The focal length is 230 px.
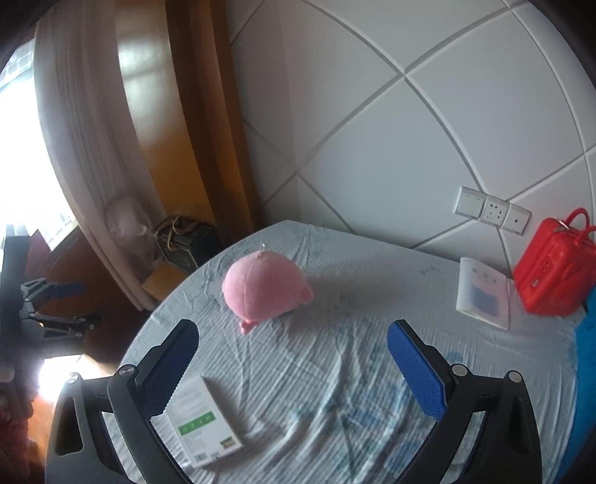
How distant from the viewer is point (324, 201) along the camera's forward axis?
69.9 cm

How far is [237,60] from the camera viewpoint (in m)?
0.467

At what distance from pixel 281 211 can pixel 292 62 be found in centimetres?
50.2

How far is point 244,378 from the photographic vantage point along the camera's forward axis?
368 millimetres

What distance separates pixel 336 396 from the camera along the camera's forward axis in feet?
1.080

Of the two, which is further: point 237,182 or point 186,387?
point 237,182

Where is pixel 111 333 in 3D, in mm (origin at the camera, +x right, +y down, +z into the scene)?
(-1351, 587, 1235)

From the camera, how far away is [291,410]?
32.0 cm

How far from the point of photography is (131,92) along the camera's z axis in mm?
478

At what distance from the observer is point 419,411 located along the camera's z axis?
0.921ft

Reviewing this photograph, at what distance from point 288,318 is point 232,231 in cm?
45.8

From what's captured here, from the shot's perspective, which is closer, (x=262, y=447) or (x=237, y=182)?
(x=262, y=447)

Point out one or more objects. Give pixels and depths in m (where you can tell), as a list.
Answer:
- white booklet [482,294]: 0.412 m
- red case [551,276]

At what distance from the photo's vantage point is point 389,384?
0.330m

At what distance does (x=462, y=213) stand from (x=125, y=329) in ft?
6.508

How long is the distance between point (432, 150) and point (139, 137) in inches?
36.45

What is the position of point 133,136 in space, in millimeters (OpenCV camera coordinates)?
(-831, -614, 863)

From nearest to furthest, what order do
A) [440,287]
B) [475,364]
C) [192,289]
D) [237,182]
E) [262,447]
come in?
[262,447] < [475,364] < [440,287] < [192,289] < [237,182]
